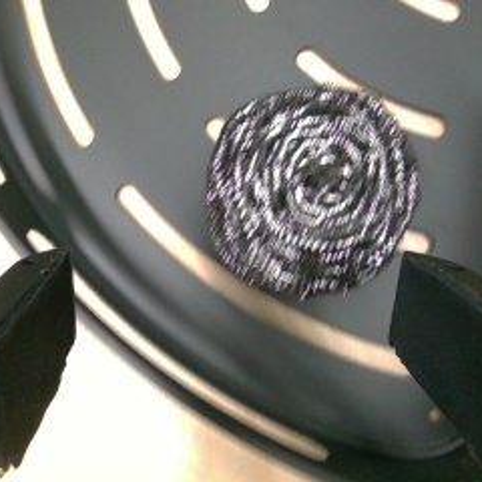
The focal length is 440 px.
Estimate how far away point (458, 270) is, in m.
0.08
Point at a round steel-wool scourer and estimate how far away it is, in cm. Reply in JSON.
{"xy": [314, 189], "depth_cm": 11.6}
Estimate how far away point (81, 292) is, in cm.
16.1
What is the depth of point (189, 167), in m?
0.16
